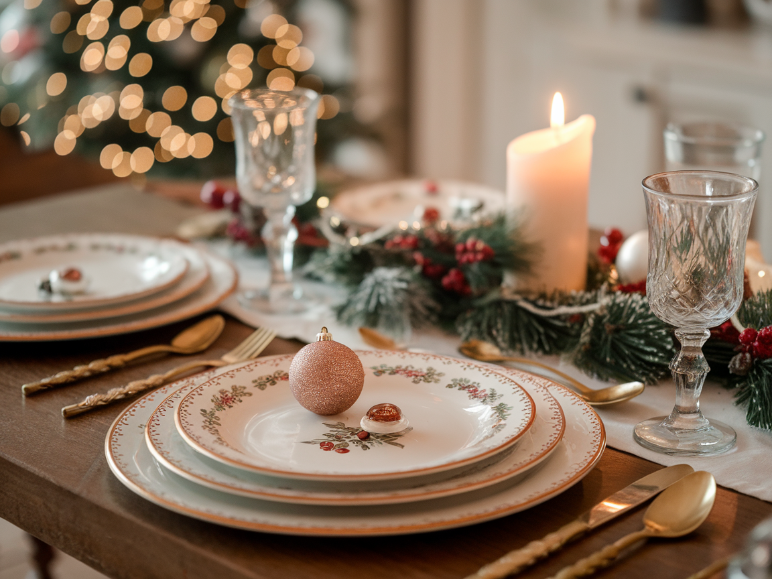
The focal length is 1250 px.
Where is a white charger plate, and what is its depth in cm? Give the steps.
Location: (352, 519)
Edge pixels: (120, 481), (599, 458)
Apparent size = sqrt((599 - 120)^2 + (481 - 458)^2) = 480 px
True size: about 27.6 cm
Distance from the camera = focal length * true size / apparent size = 1250 * 27.6 / 480 = 71.9 cm
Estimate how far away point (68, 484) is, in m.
0.767
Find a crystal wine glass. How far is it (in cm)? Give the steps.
Location: (693, 291)
Edge pixels: (684, 453), (702, 171)
Apparent size = sqrt((702 - 684)^2 + (453 - 171)^2) = 283 px
True size: about 17.9 cm
Distance from the camera = focal length * true size / apparent size = 1250 * 17.9 / 283 = 79.1 cm
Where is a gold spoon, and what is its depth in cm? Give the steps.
Location: (176, 346)
Edge pixels: (21, 391), (224, 328)
Apparent size = sqrt((224 - 21)^2 + (391 - 328)^2) = 213 px
True size: about 16.6 cm
Distance from the camera = focal length * true size / apparent size = 1250 * 16.6 / 213 = 97.4 cm
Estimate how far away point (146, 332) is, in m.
1.029
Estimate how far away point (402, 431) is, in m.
0.785
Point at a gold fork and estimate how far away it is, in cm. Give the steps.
Location: (162, 378)
Edge pixels: (61, 414), (275, 335)
Apparent size = sqrt((275 - 61)^2 + (414 - 335)^2) = 228 px
True size: about 16.7 cm
Distance from the camera = focal length * true size / apparent size = 1250 * 16.7 / 228 = 91.6 cm
